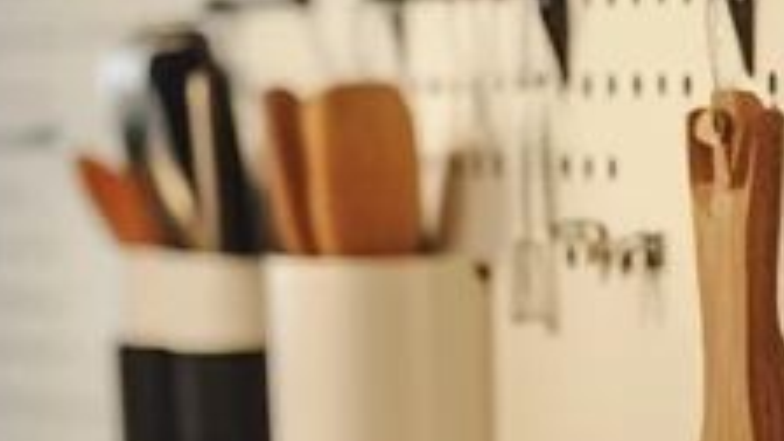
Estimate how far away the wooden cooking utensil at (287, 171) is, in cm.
284.2
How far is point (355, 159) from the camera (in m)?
2.779
